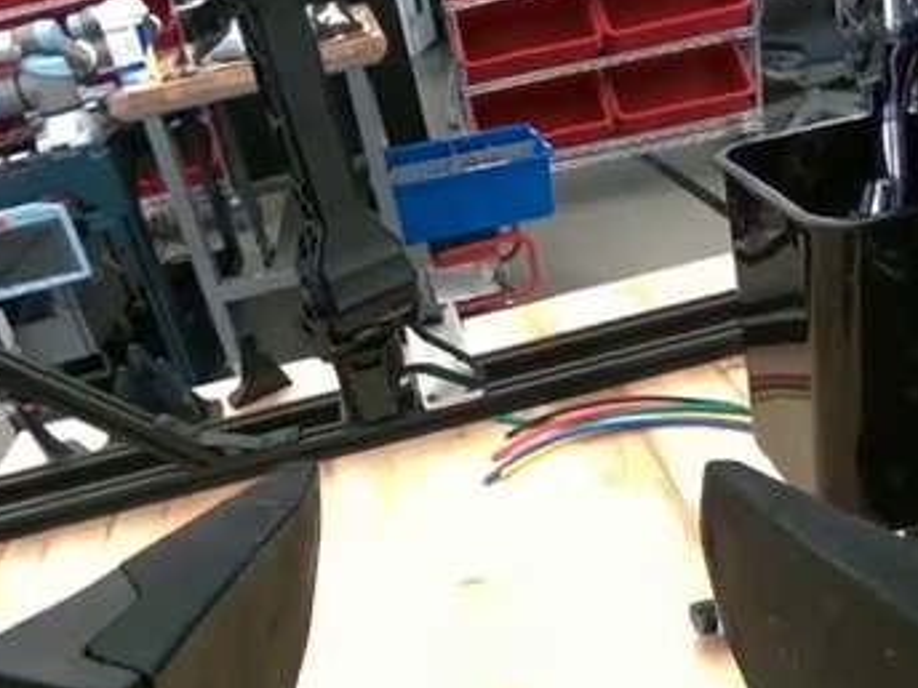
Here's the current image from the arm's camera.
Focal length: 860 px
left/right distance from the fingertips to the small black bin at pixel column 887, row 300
I'd say 13.0cm right.
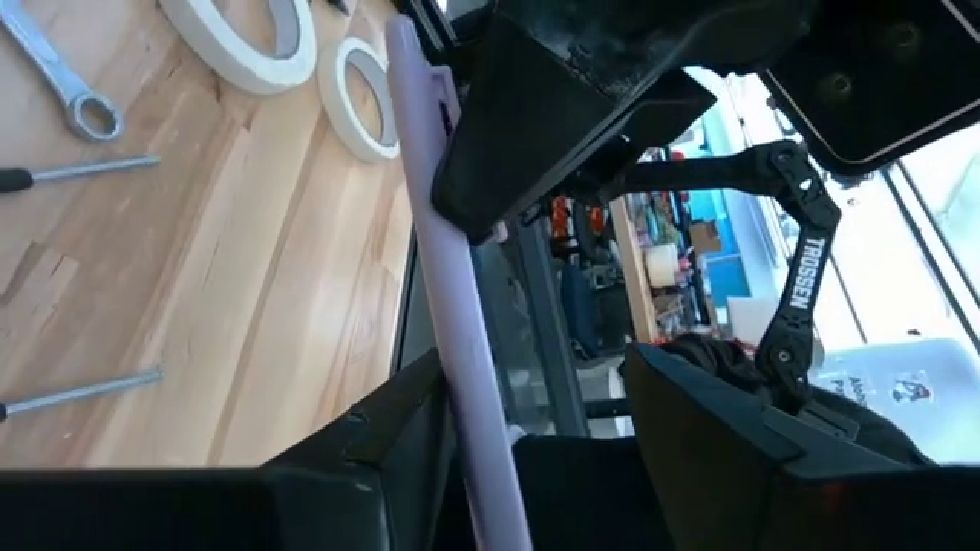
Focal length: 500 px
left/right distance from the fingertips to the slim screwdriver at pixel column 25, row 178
I'd say 18.9cm left.
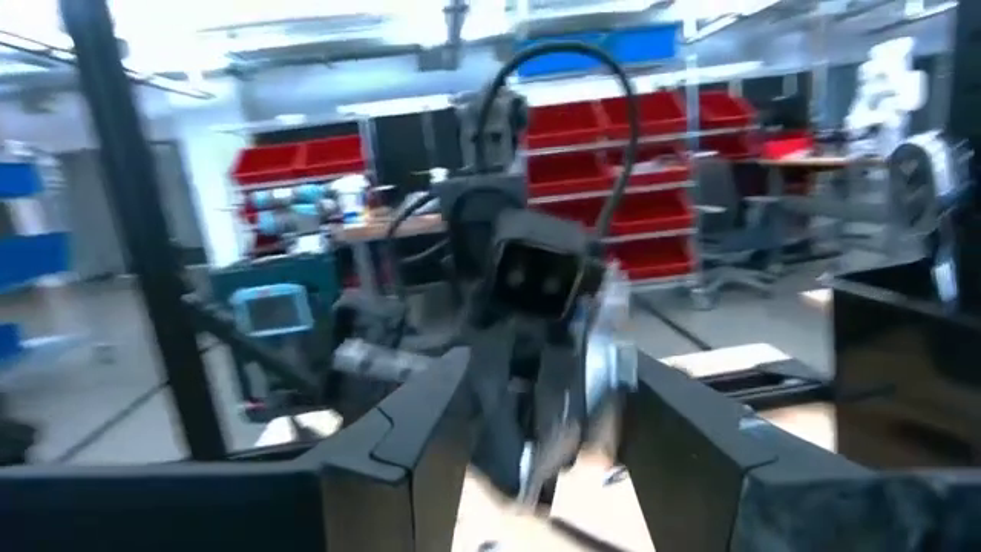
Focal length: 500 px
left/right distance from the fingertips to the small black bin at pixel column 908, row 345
I'd say 16.7cm right.
